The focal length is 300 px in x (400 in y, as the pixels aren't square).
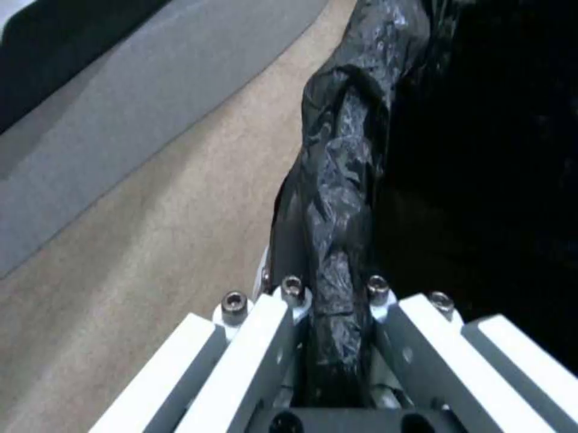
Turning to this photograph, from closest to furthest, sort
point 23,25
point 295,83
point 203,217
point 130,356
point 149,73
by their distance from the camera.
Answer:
point 23,25 < point 130,356 < point 149,73 < point 203,217 < point 295,83

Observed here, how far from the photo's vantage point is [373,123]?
118 millimetres

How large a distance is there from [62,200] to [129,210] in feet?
0.30

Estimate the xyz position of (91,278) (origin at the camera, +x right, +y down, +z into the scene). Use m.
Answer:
(-0.295, 0.069, 0.436)

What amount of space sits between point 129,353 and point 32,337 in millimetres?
130

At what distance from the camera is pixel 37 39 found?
11.16 inches

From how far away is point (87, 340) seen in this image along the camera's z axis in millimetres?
399

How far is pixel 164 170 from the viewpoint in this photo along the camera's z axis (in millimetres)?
532

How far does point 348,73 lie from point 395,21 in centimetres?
3.6

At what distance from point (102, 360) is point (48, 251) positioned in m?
0.17

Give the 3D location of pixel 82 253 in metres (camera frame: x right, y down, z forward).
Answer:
(-0.318, 0.042, 0.449)

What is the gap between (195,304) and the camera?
1.436 feet

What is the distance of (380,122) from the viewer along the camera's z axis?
0.12 meters

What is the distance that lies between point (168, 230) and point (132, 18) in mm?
234

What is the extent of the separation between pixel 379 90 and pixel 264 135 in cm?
48.7

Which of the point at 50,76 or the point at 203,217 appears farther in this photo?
the point at 203,217

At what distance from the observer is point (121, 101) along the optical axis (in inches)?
16.94

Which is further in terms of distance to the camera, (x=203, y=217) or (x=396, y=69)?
(x=203, y=217)

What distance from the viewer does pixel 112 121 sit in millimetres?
433

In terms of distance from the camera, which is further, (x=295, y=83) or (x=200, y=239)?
(x=295, y=83)

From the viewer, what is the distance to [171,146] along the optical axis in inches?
21.85

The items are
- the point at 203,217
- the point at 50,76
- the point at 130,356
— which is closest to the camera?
the point at 50,76

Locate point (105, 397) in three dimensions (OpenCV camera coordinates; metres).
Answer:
(-0.236, 0.174, 0.373)
